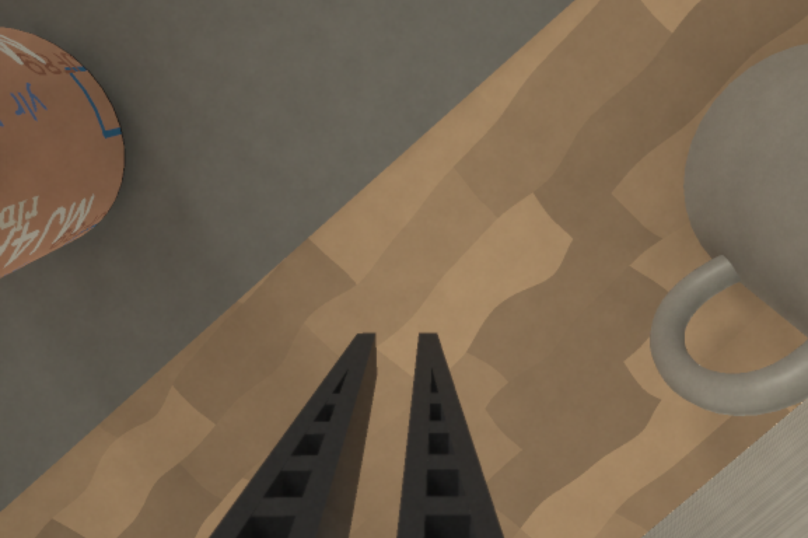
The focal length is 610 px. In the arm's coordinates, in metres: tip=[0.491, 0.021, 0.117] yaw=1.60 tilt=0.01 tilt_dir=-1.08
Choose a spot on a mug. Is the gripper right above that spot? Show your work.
Mug: pixel (794, 224)
Where the gripper would land: (418, 231)
Gap right in the image ~ 0.093 m
Gap up in the image ~ 0.022 m
Image right, in the arm's axes = (cos(yaw), sin(yaw)) = (cos(1.60), sin(1.60)) = (-0.029, 1.000)
Image up, in the arm's axes = (-sin(yaw), cos(yaw)) = (-1.000, -0.029)
Move = gap right * image right + gap up * image up = 0.093 * (-0.029, 1.000) + 0.022 * (-1.000, -0.029) = (-0.025, 0.092) m
New position = tip + move = (0.491, 0.021) + (-0.025, 0.092) = (0.466, 0.113) m
Length of the move = sqrt((-0.025)**2 + 0.092**2) = 0.095 m
Lined up (within 0.02 m)? 0.095 >= 0.02, so no
